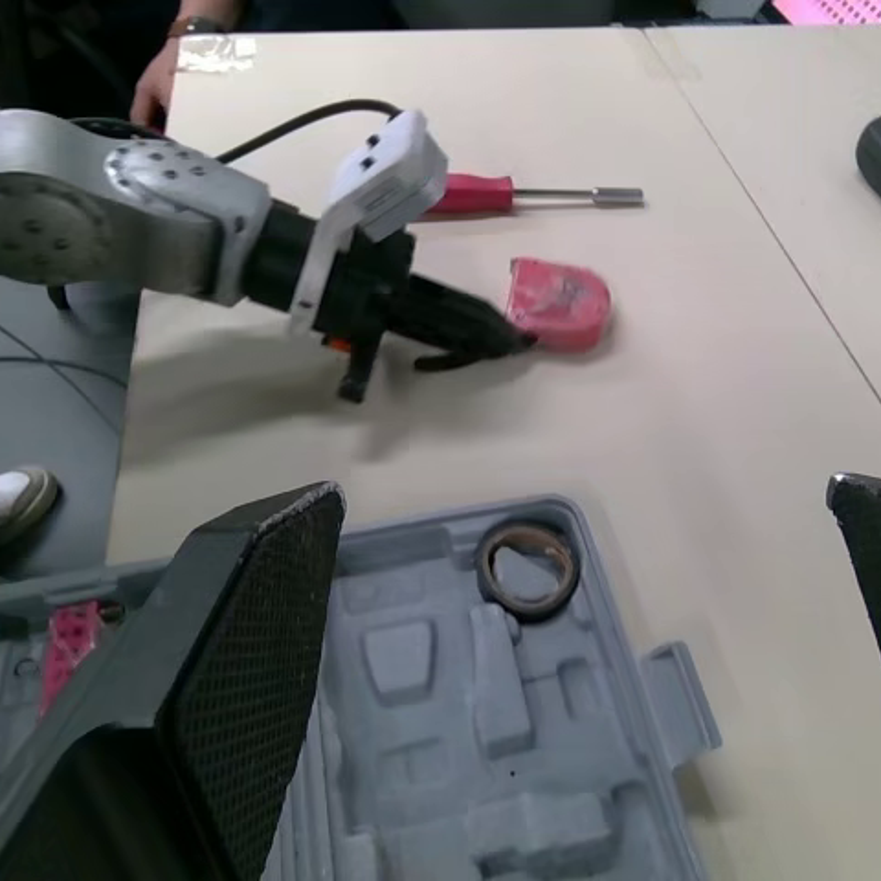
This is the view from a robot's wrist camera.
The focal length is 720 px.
the scuffed red tape measure seen at [560, 303] aperture needed (metres): 0.055
distant one of the tool case, the scuffed red tape measure seen at [560, 303]: scuffed red tape measure
